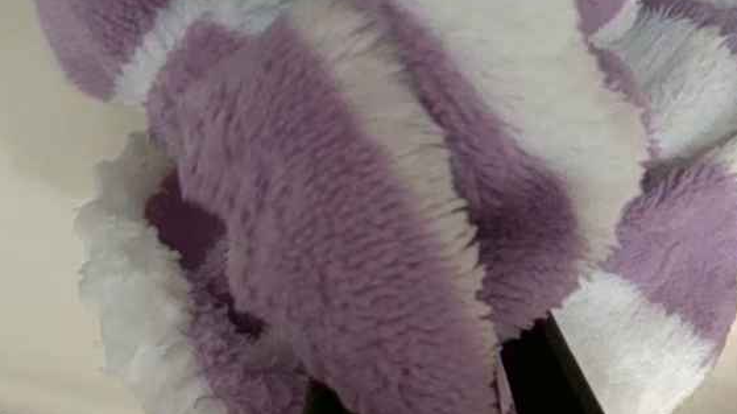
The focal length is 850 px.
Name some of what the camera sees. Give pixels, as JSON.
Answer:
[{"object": "purple-and-white striped towel", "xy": [423, 104]}]

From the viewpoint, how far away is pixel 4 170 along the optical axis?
260 millimetres

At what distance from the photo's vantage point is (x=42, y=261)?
0.901 feet

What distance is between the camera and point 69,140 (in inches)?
10.24

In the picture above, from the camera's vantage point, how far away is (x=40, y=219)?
0.881 feet

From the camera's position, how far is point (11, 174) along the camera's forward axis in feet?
0.856
